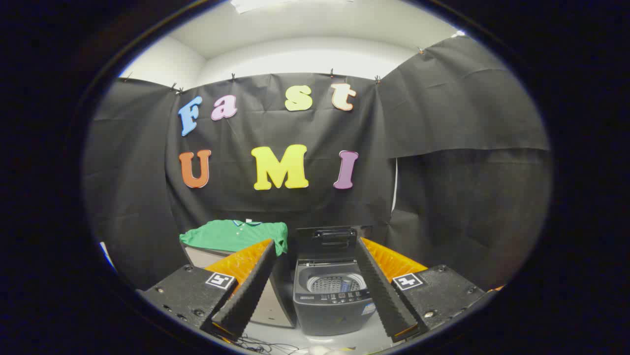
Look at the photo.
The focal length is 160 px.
the small top-loading washing machine at 332,296 camera distance (centimeters): 43.5
the spot at pixel 322,110–the small top-loading washing machine at 332,296 distance (centimeters): 115.5
farther from lens, the spot at pixel 346,262 or the spot at pixel 277,185: spot at pixel 277,185
closer to viewer the spot at pixel 449,139 vs the spot at pixel 322,110: spot at pixel 449,139
